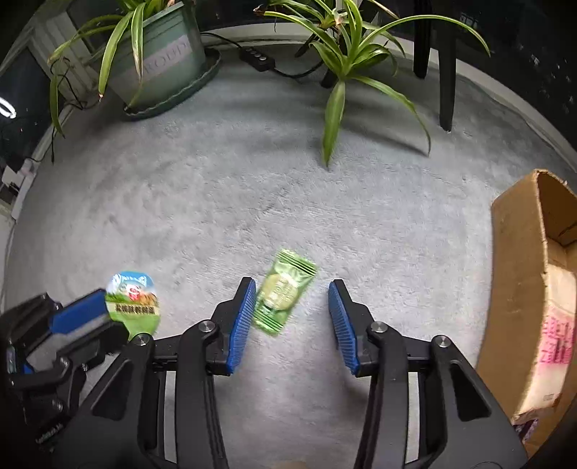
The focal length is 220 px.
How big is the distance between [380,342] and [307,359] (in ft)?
0.196

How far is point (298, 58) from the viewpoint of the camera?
0.212 m

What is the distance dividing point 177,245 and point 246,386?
0.351 feet

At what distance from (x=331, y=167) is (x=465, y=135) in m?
0.154

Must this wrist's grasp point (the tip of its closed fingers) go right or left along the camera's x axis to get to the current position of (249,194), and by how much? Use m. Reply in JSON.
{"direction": "left", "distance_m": 0.029}

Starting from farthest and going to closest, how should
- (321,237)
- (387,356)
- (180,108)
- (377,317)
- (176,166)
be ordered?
(180,108), (176,166), (321,237), (377,317), (387,356)

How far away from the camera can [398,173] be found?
0.147 meters

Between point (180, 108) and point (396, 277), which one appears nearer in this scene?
point (396, 277)

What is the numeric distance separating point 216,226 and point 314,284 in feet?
0.250

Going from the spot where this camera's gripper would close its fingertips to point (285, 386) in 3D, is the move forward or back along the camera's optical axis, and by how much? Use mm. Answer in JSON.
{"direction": "back", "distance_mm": 22}

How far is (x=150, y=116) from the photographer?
203 millimetres

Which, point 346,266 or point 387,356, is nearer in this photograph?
point 387,356

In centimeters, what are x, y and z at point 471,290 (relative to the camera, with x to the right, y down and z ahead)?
(12.6, 4.3, 11.1)

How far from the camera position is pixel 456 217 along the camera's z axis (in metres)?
0.130

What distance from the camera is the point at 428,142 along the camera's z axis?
14.6cm

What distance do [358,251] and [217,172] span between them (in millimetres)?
118

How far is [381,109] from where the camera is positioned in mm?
171

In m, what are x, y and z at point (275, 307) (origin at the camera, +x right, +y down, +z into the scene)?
(-0.008, 0.046, 0.123)

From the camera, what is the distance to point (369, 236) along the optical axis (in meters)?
0.134

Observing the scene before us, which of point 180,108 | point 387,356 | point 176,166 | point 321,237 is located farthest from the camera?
point 180,108

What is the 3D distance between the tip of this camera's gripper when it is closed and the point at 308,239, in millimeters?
33

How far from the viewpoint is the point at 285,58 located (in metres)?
0.214

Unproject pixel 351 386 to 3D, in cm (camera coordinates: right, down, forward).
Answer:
(3.6, 9.3, 10.3)

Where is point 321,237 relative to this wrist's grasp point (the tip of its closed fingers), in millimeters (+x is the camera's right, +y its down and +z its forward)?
(18, -31, 7)

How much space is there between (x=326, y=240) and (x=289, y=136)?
8.9 centimetres

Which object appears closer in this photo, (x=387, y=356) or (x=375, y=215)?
(x=387, y=356)

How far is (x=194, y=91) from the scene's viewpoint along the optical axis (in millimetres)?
205
